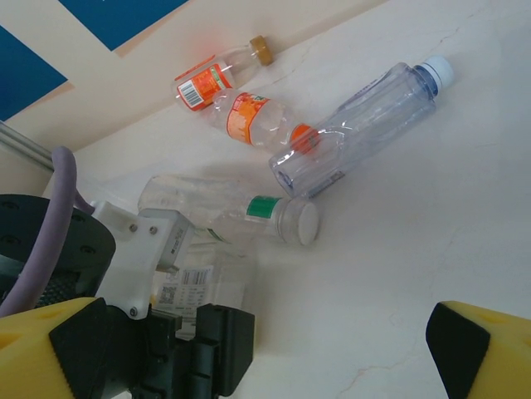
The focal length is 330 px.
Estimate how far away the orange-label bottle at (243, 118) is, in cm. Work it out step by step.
Actual span ≈ 5.6 cm
Endpoints: (236, 138), (253, 94)
Span in the image = √((253 − 236)² + (138 − 94)²) = 47 px
Distance from the camera = focal length × actual span / span in the image = 330 × 5.6 / 47 = 39.3 cm
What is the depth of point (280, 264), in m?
0.313
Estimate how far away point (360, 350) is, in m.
0.241
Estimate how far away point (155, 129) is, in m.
0.593
